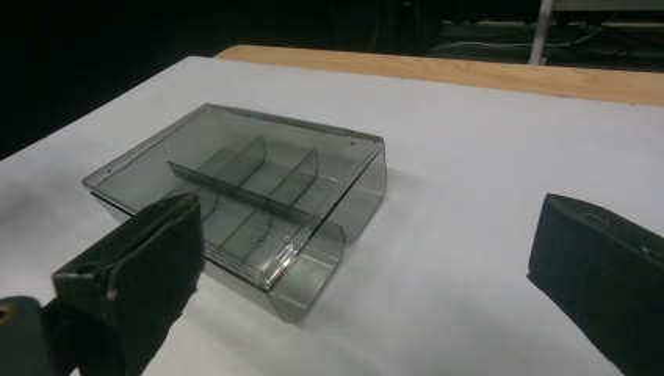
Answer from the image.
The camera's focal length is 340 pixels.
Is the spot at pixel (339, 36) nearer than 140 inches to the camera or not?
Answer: yes
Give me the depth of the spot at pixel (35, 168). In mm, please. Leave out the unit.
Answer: 392
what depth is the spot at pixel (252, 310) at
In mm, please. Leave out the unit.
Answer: 203
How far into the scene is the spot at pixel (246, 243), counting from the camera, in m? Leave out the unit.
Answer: 0.234
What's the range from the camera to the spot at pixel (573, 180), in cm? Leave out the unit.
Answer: 22.6
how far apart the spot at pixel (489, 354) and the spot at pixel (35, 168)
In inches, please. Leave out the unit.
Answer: 19.3
